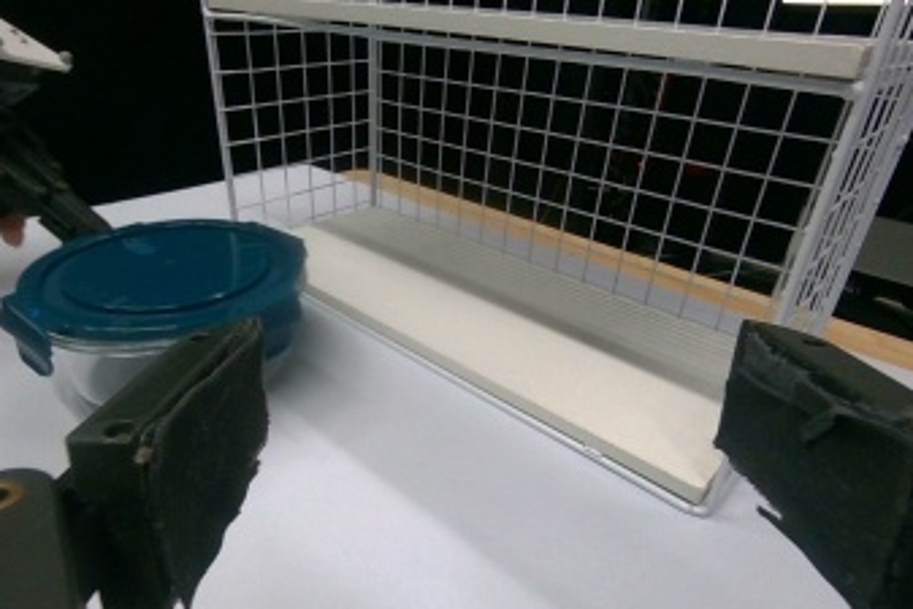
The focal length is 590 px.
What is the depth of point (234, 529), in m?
0.26
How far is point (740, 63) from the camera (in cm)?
19.4
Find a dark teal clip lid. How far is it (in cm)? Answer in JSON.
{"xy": [153, 285], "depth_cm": 31.2}
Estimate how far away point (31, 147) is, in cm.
37.8
